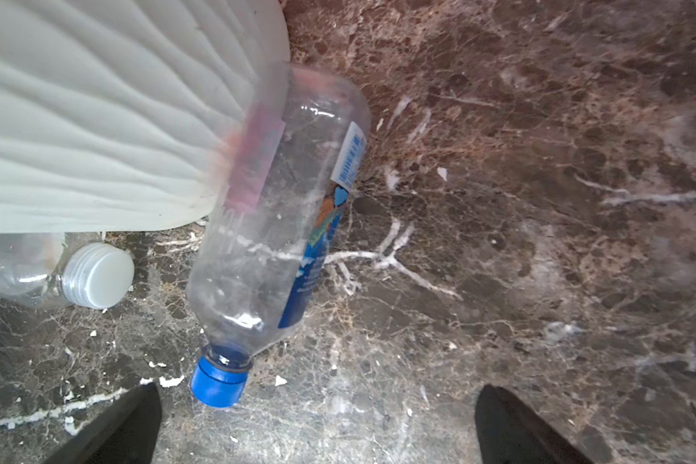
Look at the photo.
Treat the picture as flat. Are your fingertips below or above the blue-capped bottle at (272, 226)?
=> In the picture, the fingertips are below the blue-capped bottle at (272, 226).
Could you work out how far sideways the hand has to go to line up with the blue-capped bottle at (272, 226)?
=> 20 millimetres to the left, more or less.
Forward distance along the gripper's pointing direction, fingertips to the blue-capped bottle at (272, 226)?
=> Close to 84 millimetres.
